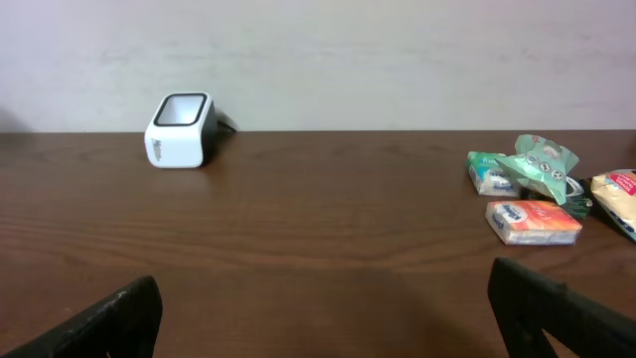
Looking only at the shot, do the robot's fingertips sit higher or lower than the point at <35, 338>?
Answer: higher
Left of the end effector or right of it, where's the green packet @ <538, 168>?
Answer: right
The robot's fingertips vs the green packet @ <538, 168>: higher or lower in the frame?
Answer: lower
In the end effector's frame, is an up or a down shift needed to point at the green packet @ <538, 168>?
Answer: down
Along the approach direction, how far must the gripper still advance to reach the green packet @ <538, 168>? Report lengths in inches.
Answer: 10.5 in
